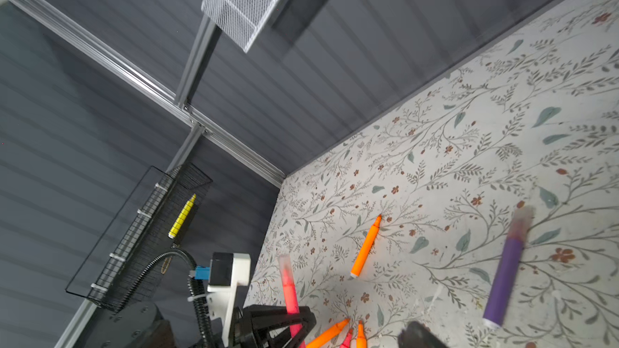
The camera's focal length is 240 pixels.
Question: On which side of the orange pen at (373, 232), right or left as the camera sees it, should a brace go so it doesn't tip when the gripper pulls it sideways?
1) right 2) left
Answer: 2)

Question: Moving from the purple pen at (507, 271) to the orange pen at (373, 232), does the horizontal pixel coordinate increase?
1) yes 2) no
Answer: 2)

